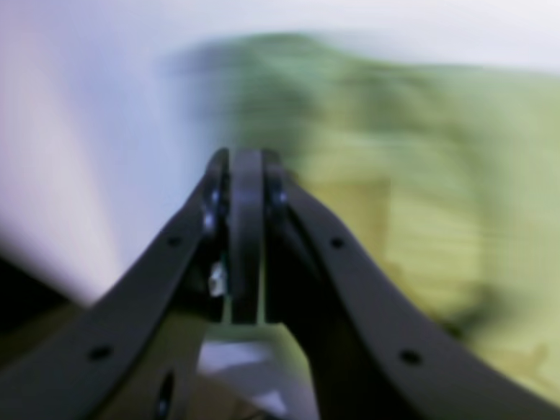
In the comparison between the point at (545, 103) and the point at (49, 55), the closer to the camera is the point at (545, 103).
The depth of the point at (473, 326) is 21 cm.
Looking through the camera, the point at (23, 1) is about 27 cm away.
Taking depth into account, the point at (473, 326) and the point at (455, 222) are 6 cm apart.
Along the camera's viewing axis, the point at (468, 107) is 20 cm out.
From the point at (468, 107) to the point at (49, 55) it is 27 cm.
